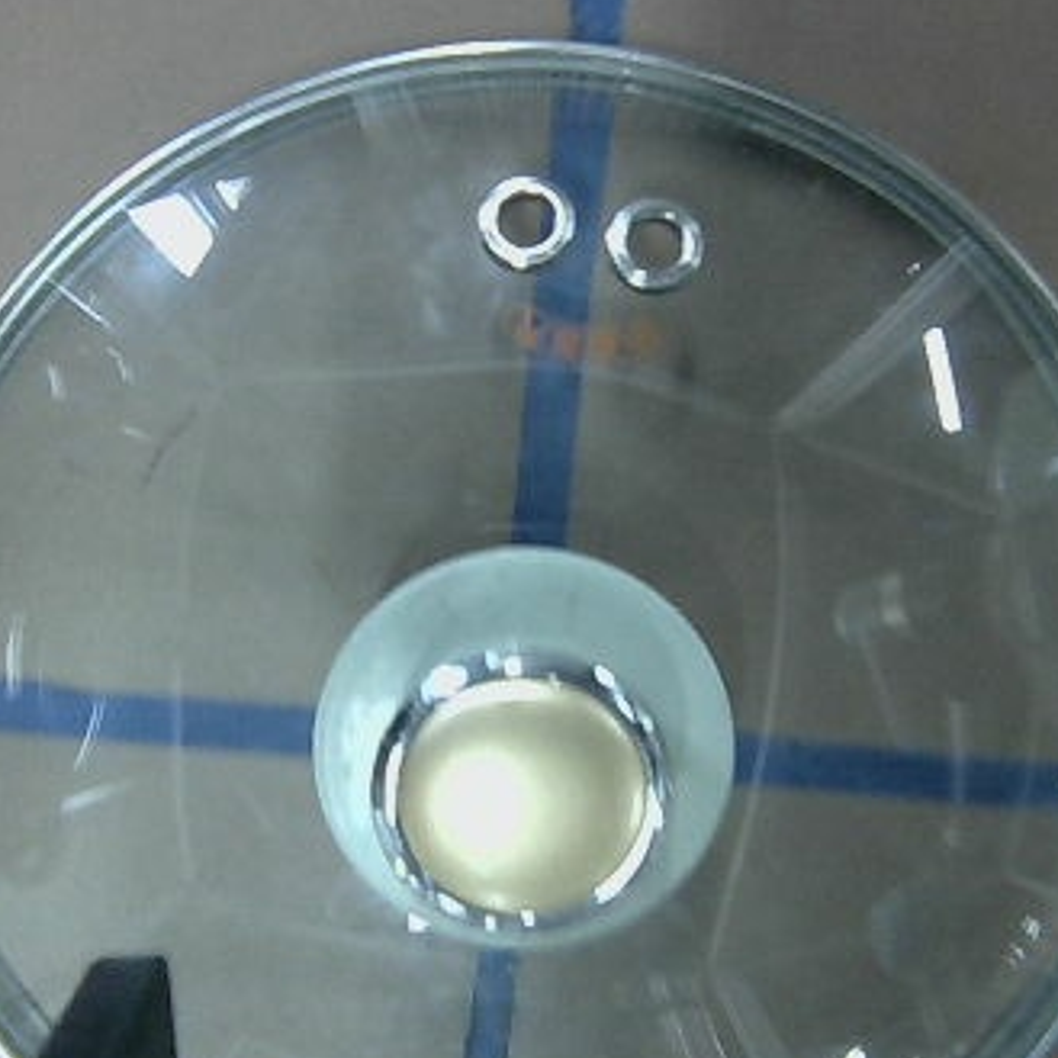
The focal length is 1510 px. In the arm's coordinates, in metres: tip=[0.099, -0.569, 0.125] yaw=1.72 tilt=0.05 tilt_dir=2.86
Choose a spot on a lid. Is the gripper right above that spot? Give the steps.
Lid: at (525, 586)
Where the gripper would land: (592, 833)
Offset right in the picture ≈ -0.009 m
Offset up in the picture ≈ 0.034 m
Picture right, in the arm's axes = (cos(yaw), sin(yaw)) = (cos(1.72), sin(1.72)) = (-0.149, 0.989)
Picture up, in the arm's axes = (-sin(yaw), cos(yaw)) = (-0.989, -0.149)
Move = offset right × picture right + offset up × picture up = -0.009 × (-0.149, 0.989) + 0.034 × (-0.989, -0.149) = (-0.032, -0.014) m
Target = tip + move = (0.099, -0.569) + (-0.032, -0.014) = (0.067, -0.583) m
Length of the move = √((-0.032)² + (-0.014)²) = 0.035 m
Lined up (within 0.02 m)? 0.035 ≥ 0.02, so no
